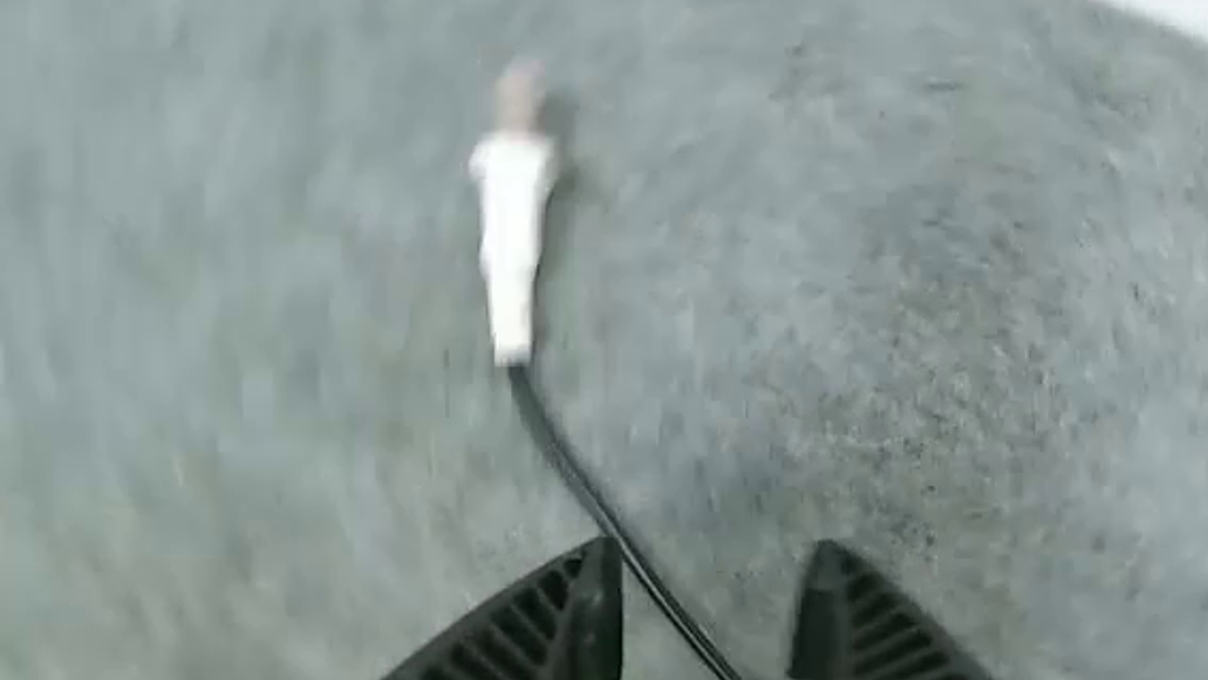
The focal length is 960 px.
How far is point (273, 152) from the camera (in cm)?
19.1
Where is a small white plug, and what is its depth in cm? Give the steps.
Pixel: (514, 167)
Edges: (514, 67), (514, 363)
Span in pixels = 363 − 67 = 296 px
Real span ≈ 6.6 cm
Distance from the camera = focal length × real span / span in pixels = 960 × 6.6 / 296 = 21.4 cm
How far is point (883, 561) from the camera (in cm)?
20.7
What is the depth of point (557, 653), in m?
0.105
